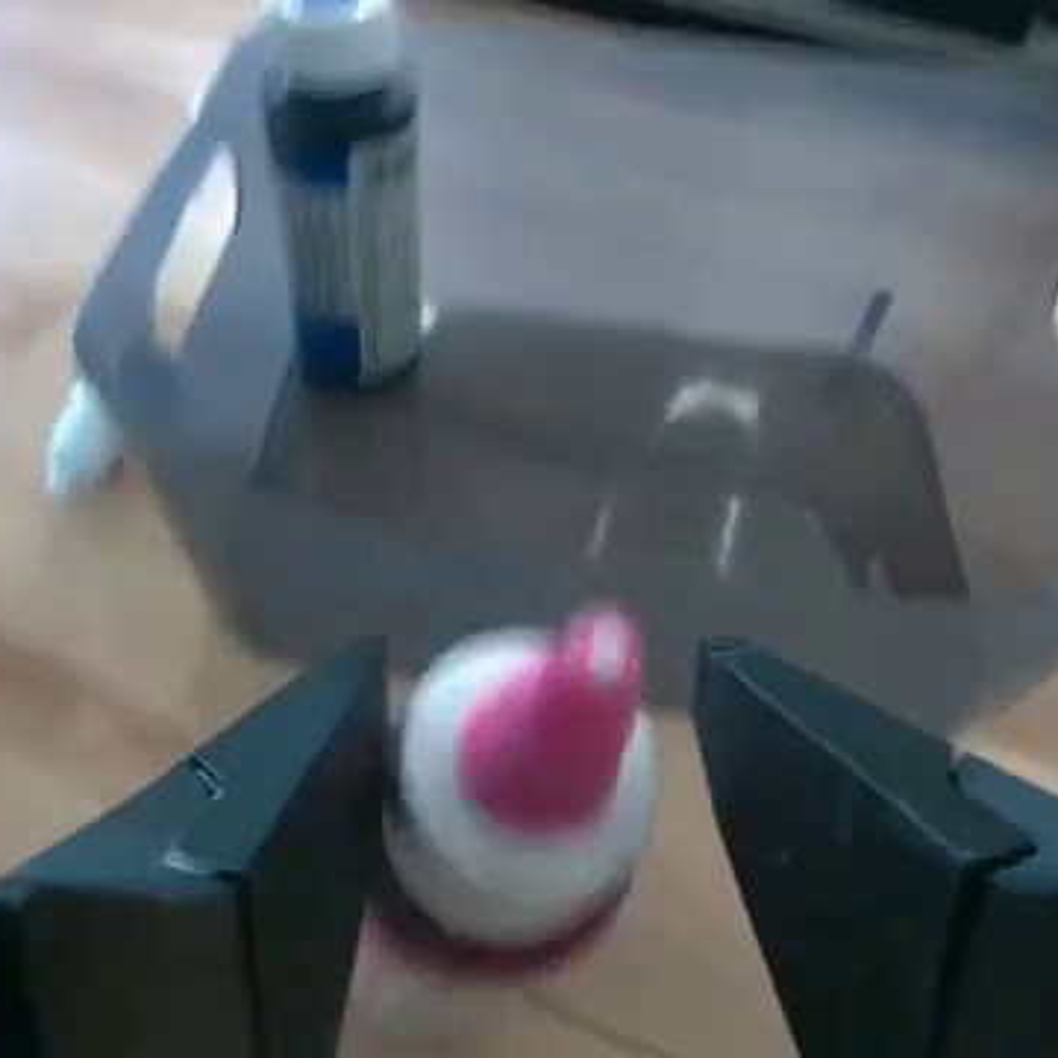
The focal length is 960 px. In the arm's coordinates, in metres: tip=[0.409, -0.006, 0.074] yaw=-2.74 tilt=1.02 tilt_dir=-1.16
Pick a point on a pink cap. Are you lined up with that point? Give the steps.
Pink cap: at (551, 724)
Where the gripper would land if it went straight down: (532, 918)
Error right in the image ≈ -0.004 m
Error up in the image ≈ -0.015 m (measured parallel to the ground, though from here the point appears above the landing spot)
Image right, in the arm's axes = (cos(yaw), sin(yaw)) = (cos(-2.74), sin(-2.74)) = (-0.920, -0.391)
Image up, in the arm's axes = (-sin(yaw), cos(yaw)) = (0.391, -0.920)
Move = error right × image right + error up × image up = -0.004 × (-0.920, -0.391) + (-0.015) × (0.391, -0.920) = (-0.002, 0.015) m
Goal = tip + move = (0.409, -0.006) + (-0.002, 0.015) = (0.407, 0.009) m
Length of the move = √((-0.002)² + 0.015²) = 0.015 m
Lined up (within 0.02 m)? 0.015 < 0.02, so yes
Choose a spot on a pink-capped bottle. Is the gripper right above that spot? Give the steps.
Pink-capped bottle: at (518, 821)
Where the gripper would land if it went straight down: (532, 918)
Error right in the image ≈ -0.006 m
Error up in the image ≈ -0.019 m (measured parallel to the ground, though from here the point appears above the landing spot)
Image right, in the arm's axes = (cos(yaw), sin(yaw)) = (cos(-2.74), sin(-2.74)) = (-0.920, -0.391)
Image up, in the arm's axes = (-sin(yaw), cos(yaw)) = (0.391, -0.920)
Move = error right × image right + error up × image up = -0.006 × (-0.920, -0.391) + (-0.019) × (0.391, -0.920) = (-0.002, 0.020) m
Goal = tip + move = (0.409, -0.006) + (-0.002, 0.020) = (0.407, 0.014) m
Length of the move = √((-0.002)² + 0.020²) = 0.02010 m
Lined up (within 0.02 m)? 0.02010 ≥ 0.02, so no
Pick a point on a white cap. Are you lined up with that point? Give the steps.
White cap: at (336, 60)
Where the gripper would land if it went straight down: (532, 918)
Error right in the image ≈ -0.042 m
Error up in the image ≈ 0.155 m
Image right, in the arm's axes = (cos(yaw), sin(yaw)) = (cos(-2.74), sin(-2.74)) = (-0.920, -0.391)
Image up, in the arm's axes = (-sin(yaw), cos(yaw)) = (0.391, -0.920)
Move = error right × image right + error up × image up = -0.042 × (-0.920, -0.391) + 0.155 × (0.391, -0.920) = (0.099, -0.126) m
Goal = tip + move = (0.409, -0.006) + (0.099, -0.126) = (0.508, -0.132) m
Length of the move = √(0.099² + (-0.126)²) = 0.160 m
Lined up (within 0.02 m)? 0.160 ≥ 0.02, so no
